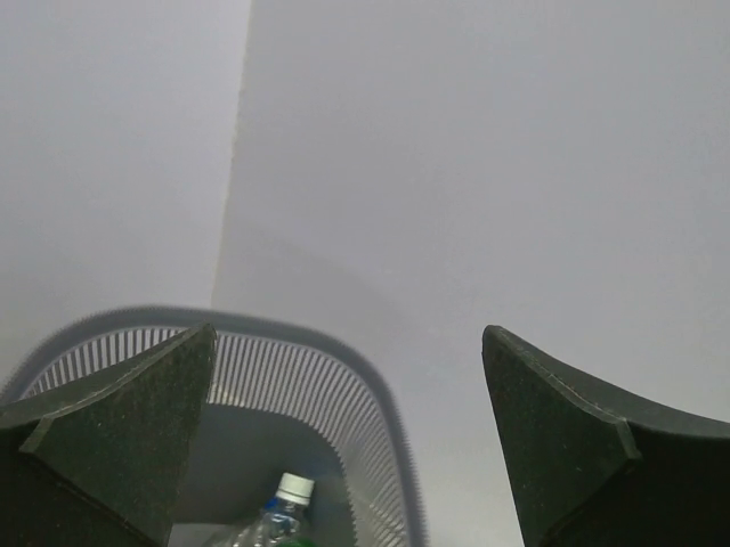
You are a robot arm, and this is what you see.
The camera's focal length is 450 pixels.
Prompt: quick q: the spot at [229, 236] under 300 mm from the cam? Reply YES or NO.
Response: NO.

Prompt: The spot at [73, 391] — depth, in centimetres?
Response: 8.9

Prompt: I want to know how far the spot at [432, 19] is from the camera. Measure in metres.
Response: 0.341

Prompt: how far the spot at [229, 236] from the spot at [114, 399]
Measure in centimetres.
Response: 47.3

